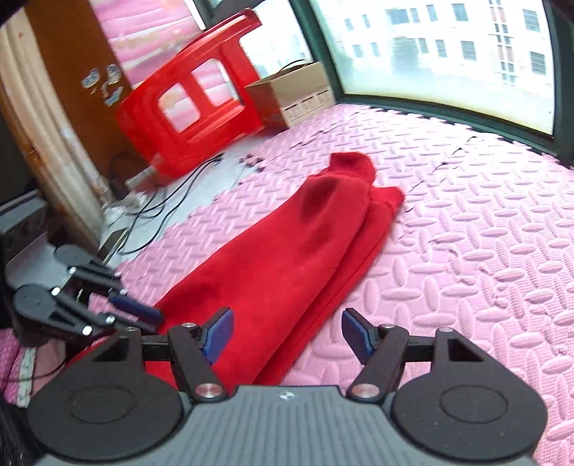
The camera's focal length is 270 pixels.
the red plastic stool at (190,97) range from camera: 869 mm
depth at the point at (133,362): 66 mm
farther item, the point at (146,347) vs the point at (504,219): the point at (504,219)
the point at (186,179) depth: 633 mm
farther from camera (the point at (370,349) vs the point at (264,174)): the point at (264,174)
depth at the point at (139,203): 650 mm
spatial distance the red plastic stool at (190,97) to the point at (186,179): 487 mm
